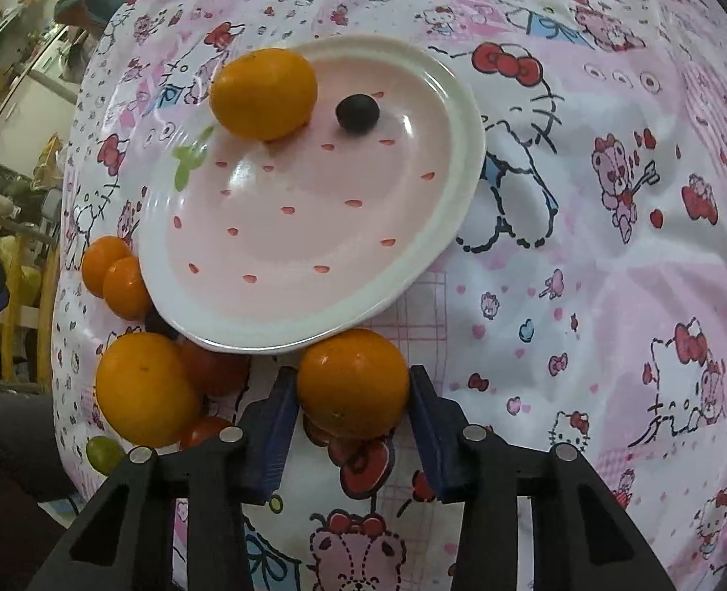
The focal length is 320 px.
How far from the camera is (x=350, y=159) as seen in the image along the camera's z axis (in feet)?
0.517

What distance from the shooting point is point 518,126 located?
121 mm

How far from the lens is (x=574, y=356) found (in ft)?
0.347

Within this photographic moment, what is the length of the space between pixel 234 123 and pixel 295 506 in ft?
0.651

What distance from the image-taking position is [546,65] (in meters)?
0.120

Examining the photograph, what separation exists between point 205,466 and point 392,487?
79 millimetres

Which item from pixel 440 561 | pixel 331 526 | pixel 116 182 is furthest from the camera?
pixel 116 182

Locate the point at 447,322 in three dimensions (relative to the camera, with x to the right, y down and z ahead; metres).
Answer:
(0.033, 0.011, 0.121)

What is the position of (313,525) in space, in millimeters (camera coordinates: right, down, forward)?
(-21, 102, 112)

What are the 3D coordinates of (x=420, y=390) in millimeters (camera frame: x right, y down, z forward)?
(20, 32, 103)

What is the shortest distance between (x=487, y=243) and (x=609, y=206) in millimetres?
71

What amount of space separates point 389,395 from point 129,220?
0.227 meters

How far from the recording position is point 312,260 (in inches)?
5.85

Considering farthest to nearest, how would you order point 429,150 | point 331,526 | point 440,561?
point 429,150
point 331,526
point 440,561

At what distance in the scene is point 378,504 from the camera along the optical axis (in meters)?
0.109

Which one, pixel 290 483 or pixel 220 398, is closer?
pixel 290 483

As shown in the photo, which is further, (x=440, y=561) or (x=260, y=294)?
(x=260, y=294)

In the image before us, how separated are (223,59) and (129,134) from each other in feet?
0.370

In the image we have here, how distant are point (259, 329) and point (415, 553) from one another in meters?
0.114

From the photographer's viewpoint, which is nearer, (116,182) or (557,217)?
(557,217)

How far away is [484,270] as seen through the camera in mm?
122

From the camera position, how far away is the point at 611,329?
104 millimetres

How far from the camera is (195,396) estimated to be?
0.140 meters
